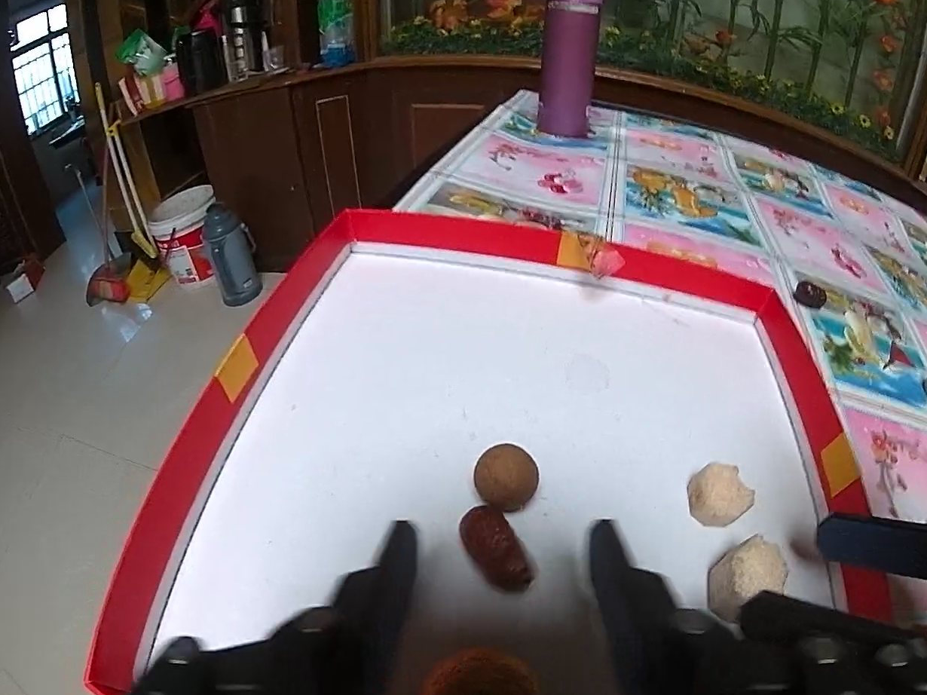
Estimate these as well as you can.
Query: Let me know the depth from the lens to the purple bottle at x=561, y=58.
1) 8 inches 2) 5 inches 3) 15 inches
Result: 3
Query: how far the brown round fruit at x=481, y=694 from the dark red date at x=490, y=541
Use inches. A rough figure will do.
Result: 2 inches.
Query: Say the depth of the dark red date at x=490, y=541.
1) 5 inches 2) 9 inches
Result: 1
